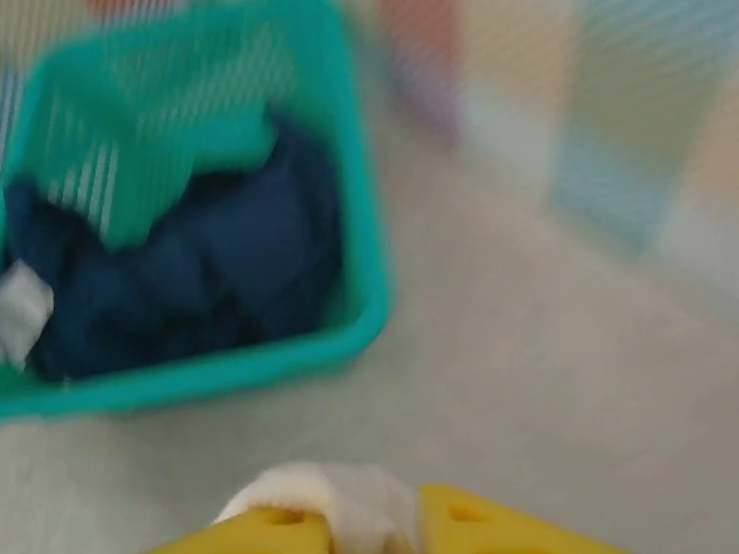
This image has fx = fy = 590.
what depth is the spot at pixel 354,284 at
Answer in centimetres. The depth is 42.9 cm.
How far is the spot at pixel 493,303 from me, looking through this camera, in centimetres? 42.4 cm, roughly.
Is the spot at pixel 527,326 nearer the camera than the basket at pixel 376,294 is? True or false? False.
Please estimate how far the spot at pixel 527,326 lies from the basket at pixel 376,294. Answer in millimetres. Roughly 142 mm.
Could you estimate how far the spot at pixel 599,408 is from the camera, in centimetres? It's about 37.1 cm away.
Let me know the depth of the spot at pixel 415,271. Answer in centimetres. Looks like 44.9 cm.
